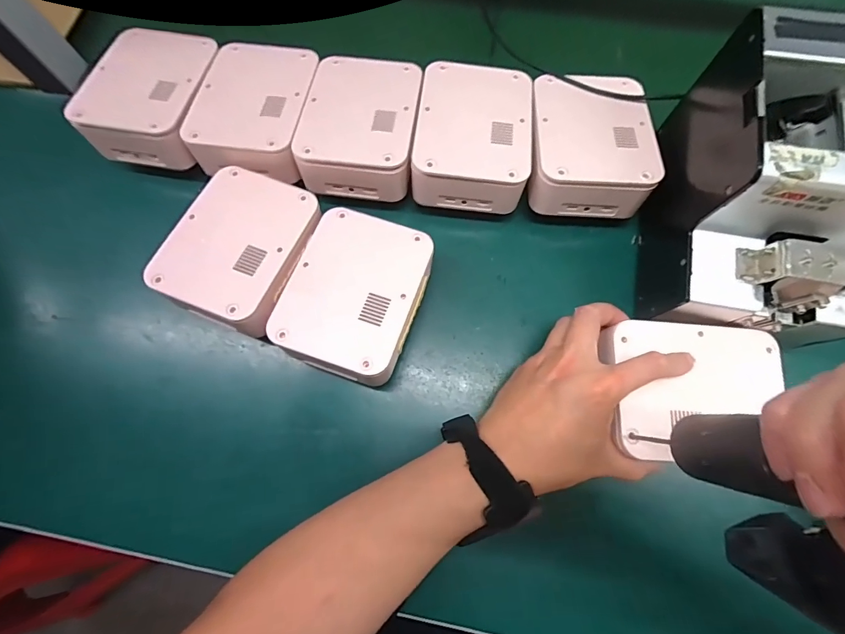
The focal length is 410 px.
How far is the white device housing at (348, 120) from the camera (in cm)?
37.4
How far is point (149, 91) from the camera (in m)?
0.361
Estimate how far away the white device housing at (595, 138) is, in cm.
37.4
